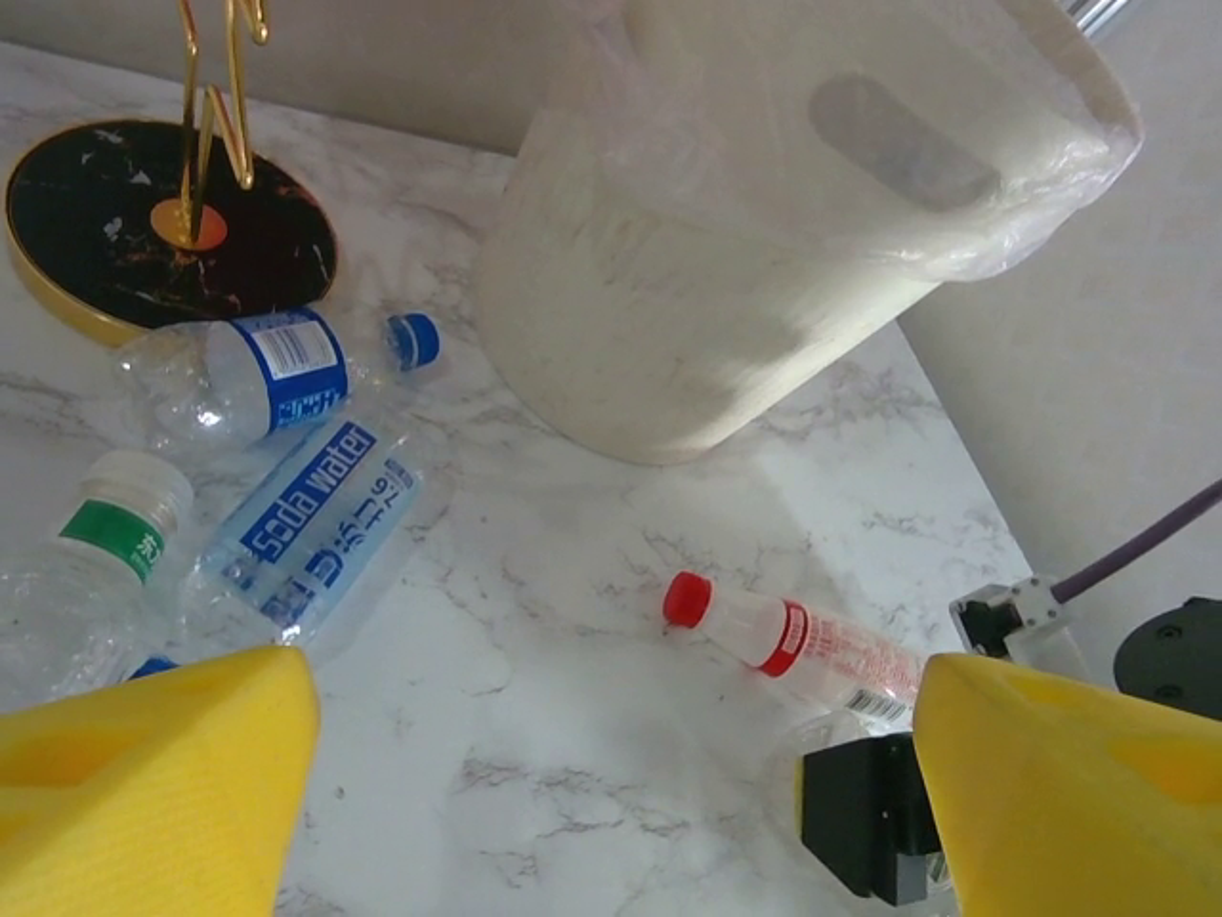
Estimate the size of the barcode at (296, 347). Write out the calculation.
Actual size ~ 3.1 cm
Opposite edges: (264, 356), (328, 339)
Size in pixels = sqrt((328 - 264)**2 + (356 - 339)**2) = 66 px
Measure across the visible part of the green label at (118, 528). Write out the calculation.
Actual size ~ 1.7 cm
Opposite edges: (106, 550), (129, 510)
Size in pixels = sqrt((129 - 106)**2 + (550 - 510)**2) = 46 px
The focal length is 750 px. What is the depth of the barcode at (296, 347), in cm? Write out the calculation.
Depth = focal length * actual size / size in pixels = 750 * 3.1 / 66 = 35.2 cm
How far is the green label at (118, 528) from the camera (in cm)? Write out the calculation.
Depth = focal length * actual size / size in pixels = 750 * 1.7 / 46 = 27.7 cm
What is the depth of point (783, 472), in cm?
56.6
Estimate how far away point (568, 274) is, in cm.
39.3
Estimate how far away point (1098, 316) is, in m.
0.681
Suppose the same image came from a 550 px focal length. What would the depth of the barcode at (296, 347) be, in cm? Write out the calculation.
Depth = focal length * actual size / size in pixels = 550 * 3.1 / 66 = 25.8 cm
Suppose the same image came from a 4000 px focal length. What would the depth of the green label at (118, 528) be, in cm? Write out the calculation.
Depth = focal length * actual size / size in pixels = 4000 * 1.7 / 46 = 147.8 cm
